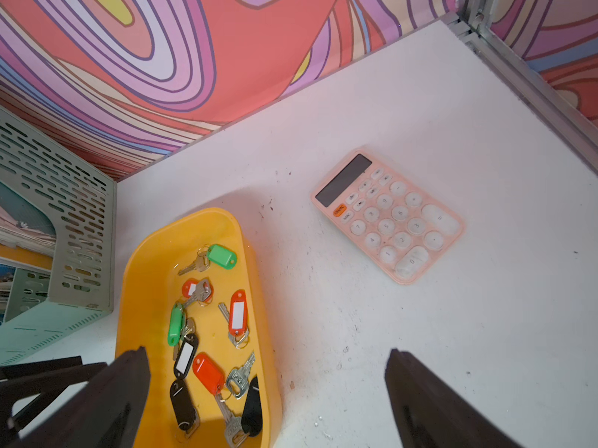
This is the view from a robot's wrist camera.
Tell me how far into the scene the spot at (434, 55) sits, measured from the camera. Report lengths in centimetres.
37.3 centimetres

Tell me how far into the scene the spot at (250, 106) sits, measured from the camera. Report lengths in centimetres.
46.1 centimetres

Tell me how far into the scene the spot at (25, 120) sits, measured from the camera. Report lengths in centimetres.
37.7 centimetres

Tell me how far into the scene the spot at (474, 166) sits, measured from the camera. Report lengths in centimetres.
29.6 centimetres

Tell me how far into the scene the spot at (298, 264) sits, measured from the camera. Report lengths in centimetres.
30.5 centimetres

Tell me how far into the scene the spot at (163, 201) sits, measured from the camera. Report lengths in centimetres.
42.1 centimetres

